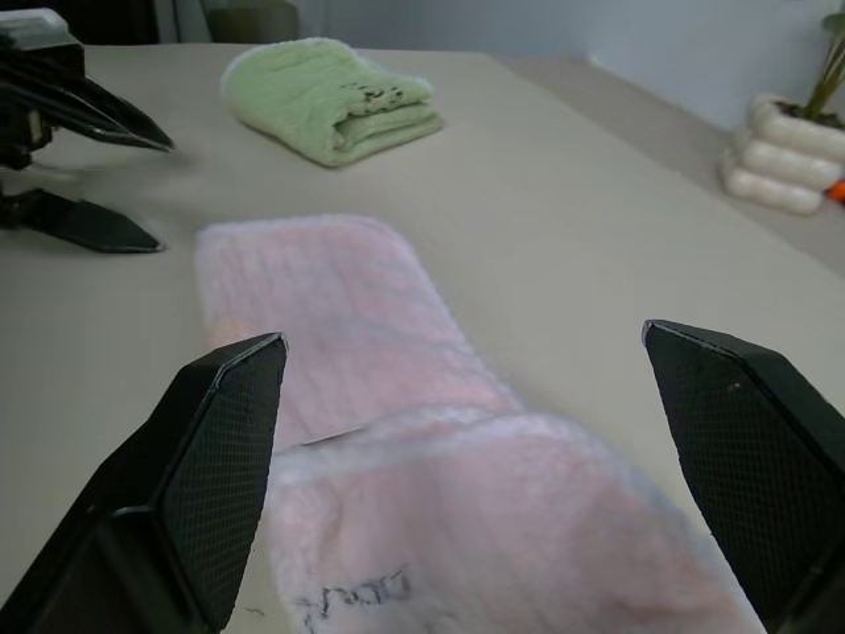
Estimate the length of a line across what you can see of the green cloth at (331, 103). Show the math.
True size ~ 15.5 cm
Edge pixels: (235, 60), (410, 139)
Size in pixels = sqrt((410 - 235)**2 + (139 - 60)**2) = 192 px
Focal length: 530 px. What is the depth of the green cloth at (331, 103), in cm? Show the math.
Distance from the camera = focal length * true size / size in pixels = 530 * 15.5 / 192 = 42.8 cm
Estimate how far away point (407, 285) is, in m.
0.302
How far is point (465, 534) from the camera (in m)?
0.186
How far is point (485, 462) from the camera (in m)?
0.204
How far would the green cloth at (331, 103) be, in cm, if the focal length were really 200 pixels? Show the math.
Distance from the camera = focal length * true size / size in pixels = 200 * 15.5 / 192 = 16.1 cm
